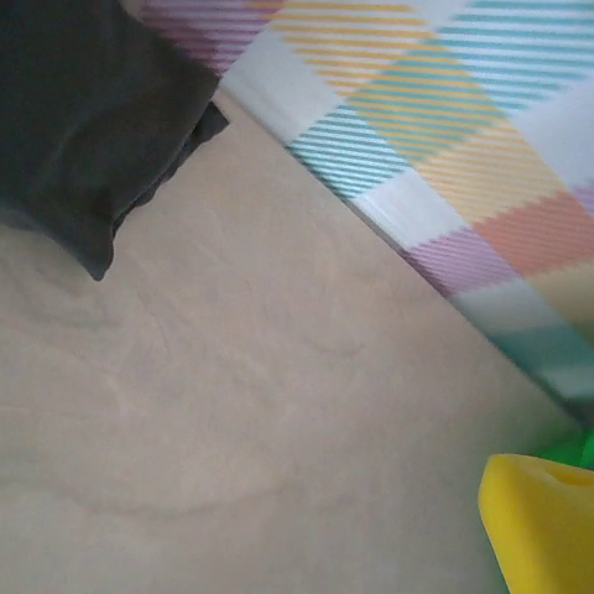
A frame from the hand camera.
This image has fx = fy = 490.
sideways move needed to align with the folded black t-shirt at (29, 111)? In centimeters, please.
12.6 cm to the left

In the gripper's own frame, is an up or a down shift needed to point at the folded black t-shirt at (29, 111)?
up

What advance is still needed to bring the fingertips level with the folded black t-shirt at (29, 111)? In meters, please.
~0.253 m

